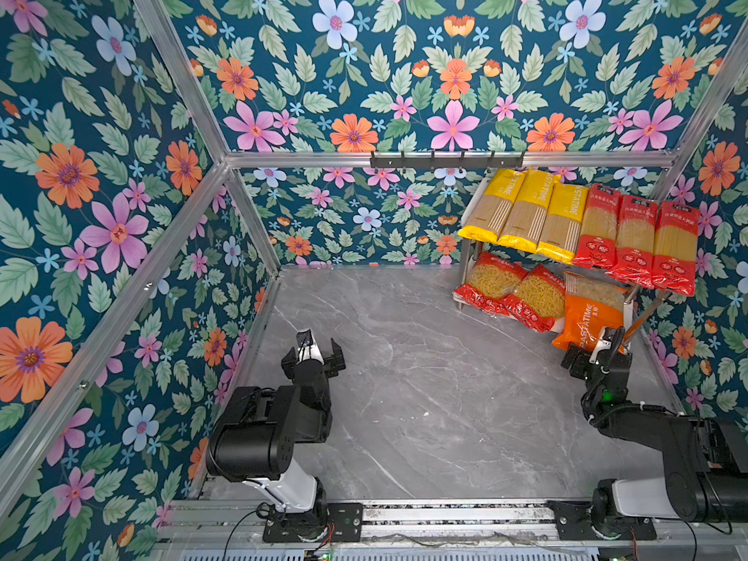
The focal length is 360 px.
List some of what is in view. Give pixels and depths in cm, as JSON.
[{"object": "aluminium base rail", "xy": [186, 538], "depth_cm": 74.4}, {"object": "black hook rail", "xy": [431, 163], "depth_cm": 94.0}]
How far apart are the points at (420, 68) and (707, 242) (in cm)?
79.5
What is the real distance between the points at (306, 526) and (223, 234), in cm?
76.6
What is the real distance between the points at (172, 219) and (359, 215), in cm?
48.2
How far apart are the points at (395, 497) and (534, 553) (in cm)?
30.7
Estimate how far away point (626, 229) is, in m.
0.79
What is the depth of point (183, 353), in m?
0.85
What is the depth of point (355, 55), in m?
0.77
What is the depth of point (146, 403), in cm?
73.4
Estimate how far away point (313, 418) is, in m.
0.68
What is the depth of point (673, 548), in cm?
72.8
